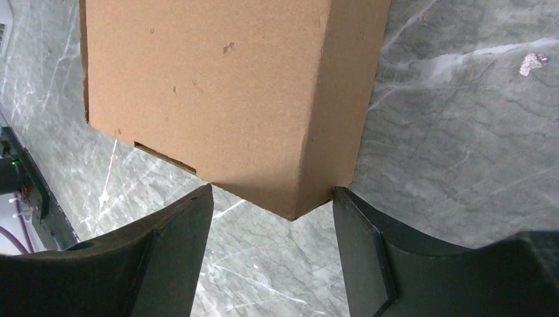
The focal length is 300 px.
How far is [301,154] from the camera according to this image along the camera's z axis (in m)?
0.118

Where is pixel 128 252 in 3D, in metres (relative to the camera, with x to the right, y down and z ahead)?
(-0.036, 0.022, 0.070)

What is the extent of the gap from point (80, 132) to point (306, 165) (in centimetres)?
37.1

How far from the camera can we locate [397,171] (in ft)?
0.508

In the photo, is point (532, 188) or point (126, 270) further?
point (532, 188)

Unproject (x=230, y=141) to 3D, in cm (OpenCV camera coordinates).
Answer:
(-2.3, -0.8, 13.7)

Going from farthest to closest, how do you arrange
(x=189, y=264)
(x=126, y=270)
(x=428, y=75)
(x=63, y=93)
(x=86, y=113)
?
1. (x=63, y=93)
2. (x=86, y=113)
3. (x=428, y=75)
4. (x=189, y=264)
5. (x=126, y=270)

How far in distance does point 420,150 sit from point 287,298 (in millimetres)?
142

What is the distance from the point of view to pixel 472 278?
1.75 inches

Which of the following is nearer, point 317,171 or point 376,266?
point 376,266

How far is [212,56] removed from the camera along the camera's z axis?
13.6 centimetres

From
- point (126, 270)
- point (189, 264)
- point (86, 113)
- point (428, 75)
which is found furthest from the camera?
point (86, 113)

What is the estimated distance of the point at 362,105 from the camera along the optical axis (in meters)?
0.149

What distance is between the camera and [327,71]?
0.369 ft

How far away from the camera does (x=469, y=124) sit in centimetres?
13.3

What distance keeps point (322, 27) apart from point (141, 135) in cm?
12.8

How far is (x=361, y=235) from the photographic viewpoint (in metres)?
0.093

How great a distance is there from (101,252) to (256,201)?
0.075m

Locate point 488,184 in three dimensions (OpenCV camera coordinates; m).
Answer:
(0.096, 0.012, 0.132)

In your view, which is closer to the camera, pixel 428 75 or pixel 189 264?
pixel 189 264

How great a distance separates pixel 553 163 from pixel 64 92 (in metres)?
0.487

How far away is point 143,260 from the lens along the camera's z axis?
77mm

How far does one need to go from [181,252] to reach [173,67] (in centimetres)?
9.6
